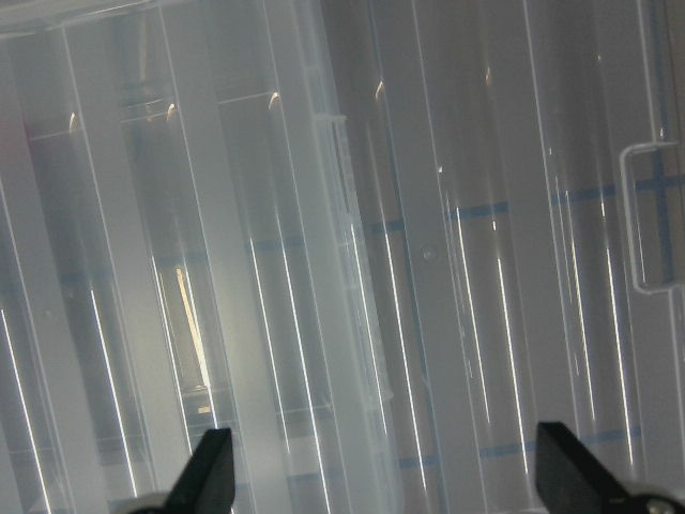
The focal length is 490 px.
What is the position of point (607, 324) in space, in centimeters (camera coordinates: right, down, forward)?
(25.0, 6.9, 47.8)

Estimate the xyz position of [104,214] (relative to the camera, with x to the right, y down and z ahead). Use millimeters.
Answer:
(-223, -35, 450)

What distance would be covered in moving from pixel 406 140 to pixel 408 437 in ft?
0.96

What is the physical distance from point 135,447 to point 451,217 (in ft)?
1.22

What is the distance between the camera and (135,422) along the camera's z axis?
1.541 feet

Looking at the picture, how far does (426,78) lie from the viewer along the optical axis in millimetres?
459

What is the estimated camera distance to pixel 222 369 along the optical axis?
1.535 feet

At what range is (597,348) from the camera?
480 millimetres

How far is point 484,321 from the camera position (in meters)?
0.48

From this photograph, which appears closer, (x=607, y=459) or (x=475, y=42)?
(x=475, y=42)

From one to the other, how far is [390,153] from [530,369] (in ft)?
0.82

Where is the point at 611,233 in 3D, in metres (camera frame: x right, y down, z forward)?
(0.249, -0.019, 0.468)

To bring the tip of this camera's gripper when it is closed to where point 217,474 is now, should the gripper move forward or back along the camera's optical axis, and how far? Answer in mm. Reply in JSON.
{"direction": "back", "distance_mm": 31}

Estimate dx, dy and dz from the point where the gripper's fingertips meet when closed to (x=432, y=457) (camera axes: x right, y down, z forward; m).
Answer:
(0.074, 0.145, 0.338)

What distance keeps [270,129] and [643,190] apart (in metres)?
0.35

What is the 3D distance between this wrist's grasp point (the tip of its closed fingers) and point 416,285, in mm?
326

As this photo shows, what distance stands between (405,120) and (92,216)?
0.987 feet

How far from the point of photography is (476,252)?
1.557ft

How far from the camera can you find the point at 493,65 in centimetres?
45.6

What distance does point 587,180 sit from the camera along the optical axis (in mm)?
464

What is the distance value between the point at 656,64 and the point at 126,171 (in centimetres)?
49.3

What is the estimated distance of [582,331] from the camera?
47.9cm

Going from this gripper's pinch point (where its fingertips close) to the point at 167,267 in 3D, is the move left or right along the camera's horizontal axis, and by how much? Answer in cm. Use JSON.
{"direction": "left", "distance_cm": 17.9}
